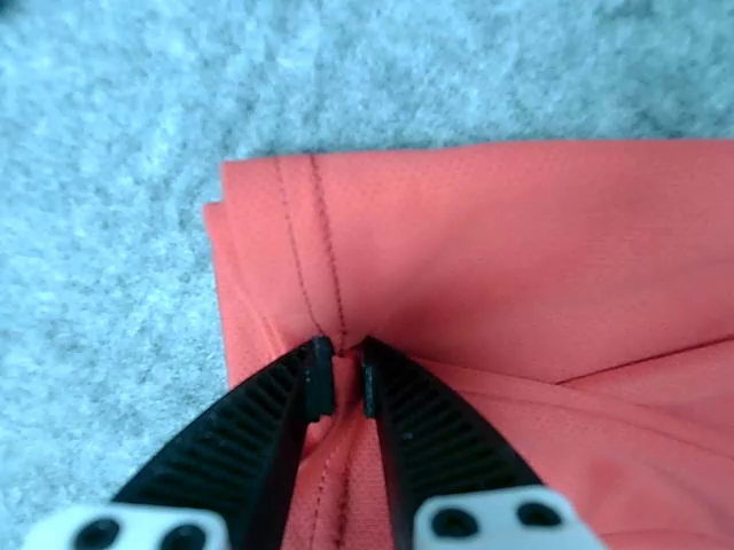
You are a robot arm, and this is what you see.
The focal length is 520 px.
[INFO] depth of the point at 49,78: 0.10 meters
[INFO] the point at 572,353 z distance from camera: 0.12 meters
[INFO] depth reading for the point at 387,76: 0.10 meters
[INFO] the point at 485,439 range from camera: 0.09 meters
